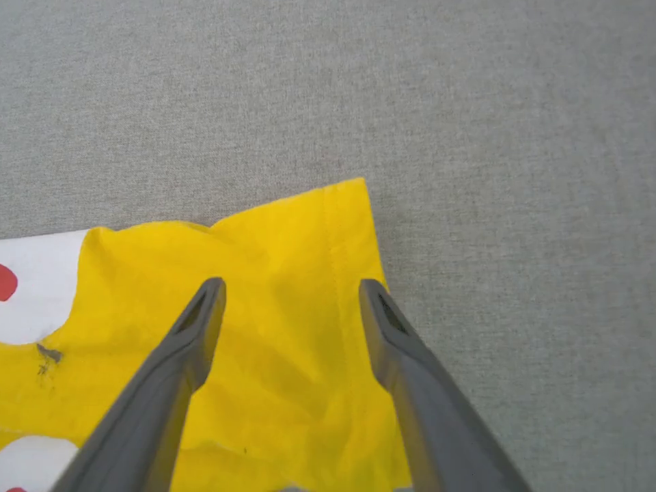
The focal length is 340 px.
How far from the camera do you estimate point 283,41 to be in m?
0.19

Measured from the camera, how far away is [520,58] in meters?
0.17

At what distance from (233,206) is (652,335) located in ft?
0.60

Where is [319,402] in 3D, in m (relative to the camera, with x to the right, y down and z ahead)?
(-0.003, 0.059, 0.127)

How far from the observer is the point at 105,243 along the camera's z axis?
0.499 ft

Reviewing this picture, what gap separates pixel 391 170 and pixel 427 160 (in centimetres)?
1.7

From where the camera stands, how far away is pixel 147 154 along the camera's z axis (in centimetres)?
17.5

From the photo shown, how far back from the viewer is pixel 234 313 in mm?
136

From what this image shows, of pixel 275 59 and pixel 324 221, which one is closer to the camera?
pixel 324 221

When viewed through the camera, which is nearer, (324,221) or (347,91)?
(324,221)

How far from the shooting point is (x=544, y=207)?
153mm

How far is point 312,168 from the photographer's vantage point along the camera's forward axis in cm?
16.4

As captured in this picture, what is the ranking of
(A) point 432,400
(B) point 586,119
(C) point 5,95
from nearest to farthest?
(A) point 432,400
(B) point 586,119
(C) point 5,95

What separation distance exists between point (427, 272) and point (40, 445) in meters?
0.19

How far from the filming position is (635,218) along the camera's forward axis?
0.493ft

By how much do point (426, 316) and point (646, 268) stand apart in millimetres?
91

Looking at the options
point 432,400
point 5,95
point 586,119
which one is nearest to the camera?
point 432,400

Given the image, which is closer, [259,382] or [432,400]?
[432,400]

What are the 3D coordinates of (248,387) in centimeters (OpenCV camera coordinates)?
(-3.2, 5.7, 13.3)

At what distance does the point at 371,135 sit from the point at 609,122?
4.25 inches

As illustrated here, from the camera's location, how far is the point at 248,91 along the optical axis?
0.592ft

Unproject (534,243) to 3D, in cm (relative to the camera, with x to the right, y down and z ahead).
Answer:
(8.6, -0.1, 15.0)

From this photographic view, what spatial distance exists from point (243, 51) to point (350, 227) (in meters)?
0.13
